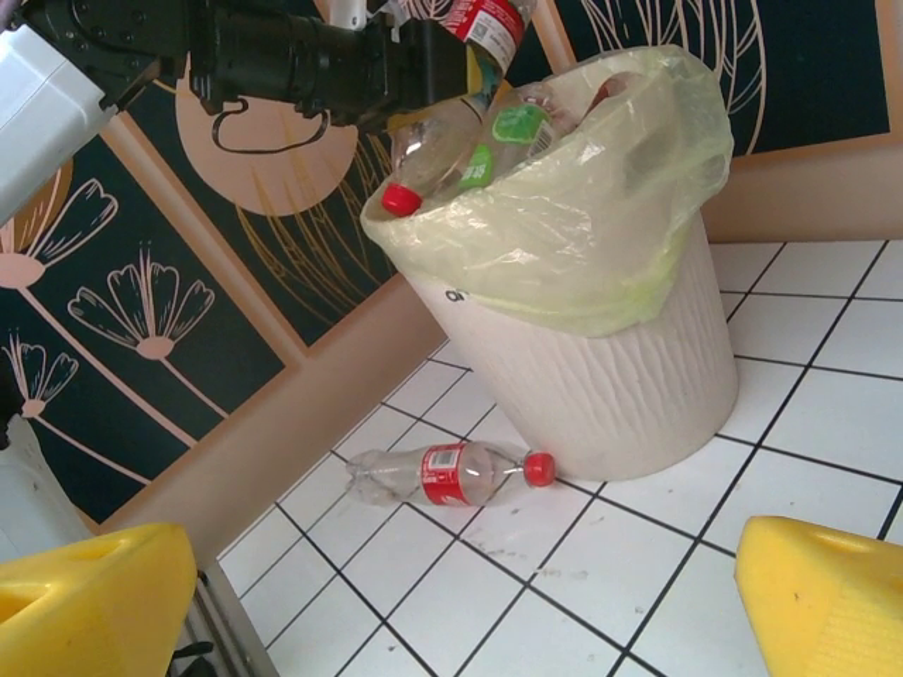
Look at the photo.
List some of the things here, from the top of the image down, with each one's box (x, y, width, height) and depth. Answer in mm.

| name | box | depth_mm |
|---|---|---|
| translucent plastic bag | [361, 47, 371, 290] | 333 |
| white trash can | [361, 47, 377, 433] | 352 |

